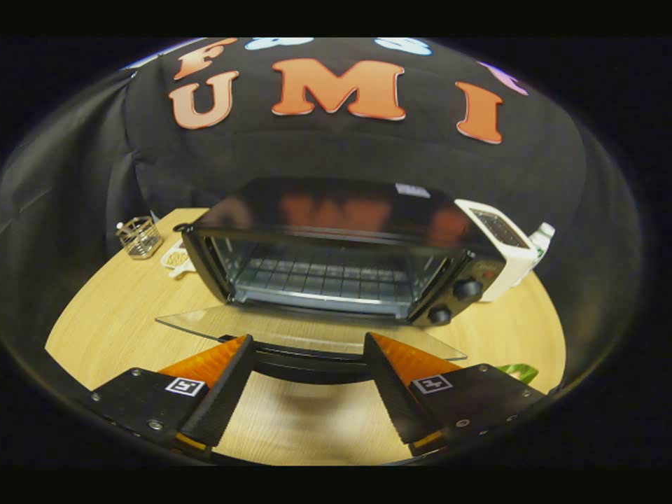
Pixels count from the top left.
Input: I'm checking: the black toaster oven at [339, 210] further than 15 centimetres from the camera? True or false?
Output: True
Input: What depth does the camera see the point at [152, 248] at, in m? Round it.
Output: 0.49
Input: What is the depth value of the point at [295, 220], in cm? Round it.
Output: 25
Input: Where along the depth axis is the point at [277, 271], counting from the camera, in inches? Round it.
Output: 15
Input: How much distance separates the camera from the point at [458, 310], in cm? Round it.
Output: 27
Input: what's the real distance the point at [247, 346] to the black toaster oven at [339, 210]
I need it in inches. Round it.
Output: 8
